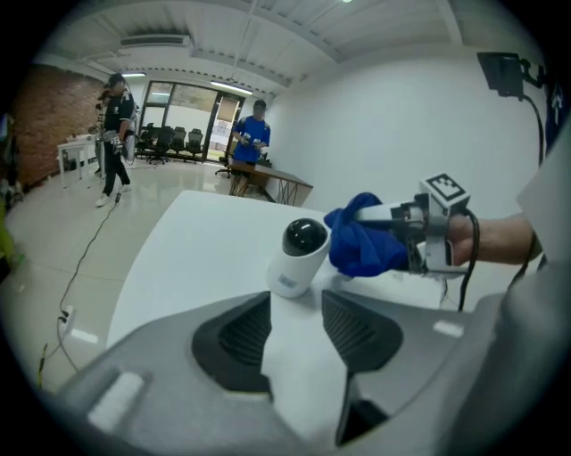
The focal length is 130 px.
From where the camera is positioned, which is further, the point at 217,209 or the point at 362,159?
the point at 362,159

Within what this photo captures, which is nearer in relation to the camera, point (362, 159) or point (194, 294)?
point (194, 294)

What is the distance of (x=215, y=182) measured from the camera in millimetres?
2677

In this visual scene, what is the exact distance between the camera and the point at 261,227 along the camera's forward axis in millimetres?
343

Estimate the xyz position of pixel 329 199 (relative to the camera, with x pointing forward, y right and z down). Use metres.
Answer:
(1.382, 0.399, -0.278)

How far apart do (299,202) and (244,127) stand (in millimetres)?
1351

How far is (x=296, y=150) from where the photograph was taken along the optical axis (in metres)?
1.94

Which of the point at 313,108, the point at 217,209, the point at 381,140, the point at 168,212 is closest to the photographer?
the point at 168,212

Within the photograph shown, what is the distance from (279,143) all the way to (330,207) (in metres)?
1.91

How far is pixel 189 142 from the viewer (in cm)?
307.6

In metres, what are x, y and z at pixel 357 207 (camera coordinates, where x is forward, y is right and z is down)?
(0.202, 0.105, -0.029)

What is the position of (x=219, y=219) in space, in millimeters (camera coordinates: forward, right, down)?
(306, -176, -16)

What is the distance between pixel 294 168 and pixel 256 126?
847 mm

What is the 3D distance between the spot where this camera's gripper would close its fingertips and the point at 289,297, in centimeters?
8.9

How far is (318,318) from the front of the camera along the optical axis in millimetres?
164

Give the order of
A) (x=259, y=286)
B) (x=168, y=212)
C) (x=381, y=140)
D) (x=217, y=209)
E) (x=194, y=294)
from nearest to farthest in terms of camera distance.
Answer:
(x=194, y=294), (x=259, y=286), (x=168, y=212), (x=217, y=209), (x=381, y=140)

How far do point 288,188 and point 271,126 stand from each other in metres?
2.25

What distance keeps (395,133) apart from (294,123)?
6.000 feet

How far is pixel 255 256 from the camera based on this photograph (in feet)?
0.81

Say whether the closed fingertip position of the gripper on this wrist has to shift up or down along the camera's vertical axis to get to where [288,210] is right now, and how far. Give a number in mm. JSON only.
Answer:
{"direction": "up", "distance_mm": 113}

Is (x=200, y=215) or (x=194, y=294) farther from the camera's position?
(x=200, y=215)

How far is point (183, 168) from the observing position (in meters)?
2.71

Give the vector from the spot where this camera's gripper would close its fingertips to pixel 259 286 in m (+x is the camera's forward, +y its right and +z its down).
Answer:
(0.080, -0.057, 0.038)

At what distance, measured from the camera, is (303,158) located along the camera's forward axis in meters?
1.79

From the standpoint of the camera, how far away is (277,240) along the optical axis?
12.38 inches

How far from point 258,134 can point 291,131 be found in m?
0.73

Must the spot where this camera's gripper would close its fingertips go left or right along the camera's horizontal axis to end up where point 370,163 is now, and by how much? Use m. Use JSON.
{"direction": "right", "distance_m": 0.672}
